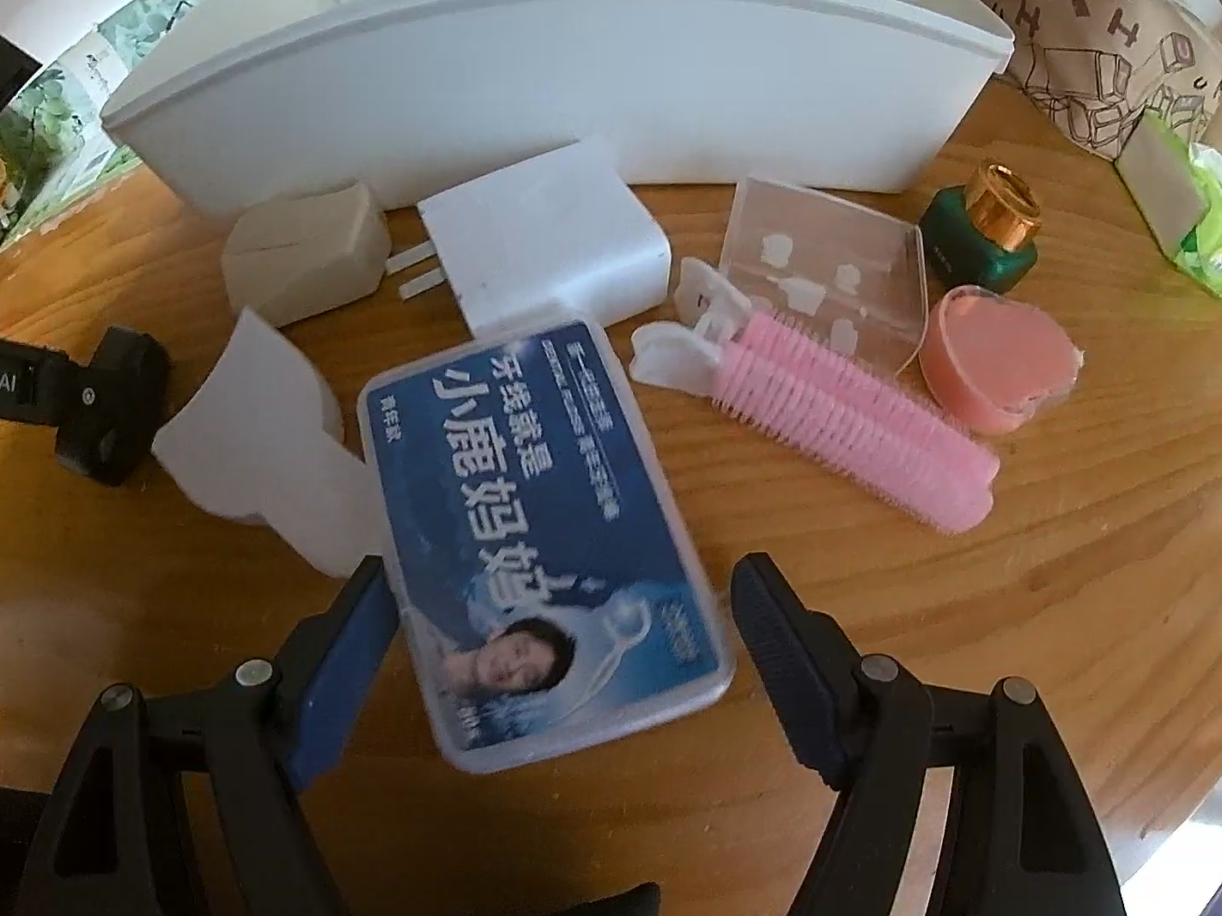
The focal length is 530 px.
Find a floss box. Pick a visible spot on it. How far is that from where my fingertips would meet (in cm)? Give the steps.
Where the fingertips would meet: pixel (574, 568), depth: about 12.9 cm
Floss box: pixel (534, 543), depth: about 9.9 cm
Ahead = object depth - fingertip depth = 9.9 - 12.9 = -3.0 cm
Right of the fingertips: about -0.8 cm
Down from the fingertips: about -1.3 cm
Straight-line distance = sqrt(ahead^2 + right^2 + down^2) = sqrt((-3.0)^2 + (-0.8)^2 + (-1.3)^2) = 3.4 cm
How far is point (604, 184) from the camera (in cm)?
13.7
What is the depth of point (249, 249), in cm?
15.1
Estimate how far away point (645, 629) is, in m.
0.092
